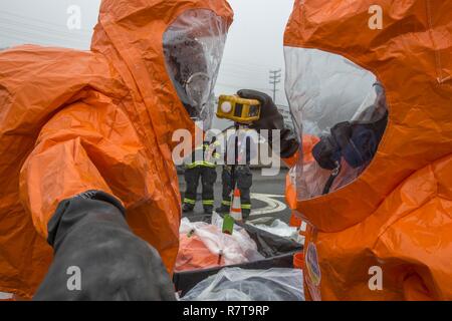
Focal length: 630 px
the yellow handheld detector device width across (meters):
0.07
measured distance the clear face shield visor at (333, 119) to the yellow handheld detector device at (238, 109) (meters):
0.62
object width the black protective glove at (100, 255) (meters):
0.13
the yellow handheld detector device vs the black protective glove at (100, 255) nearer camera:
black protective glove
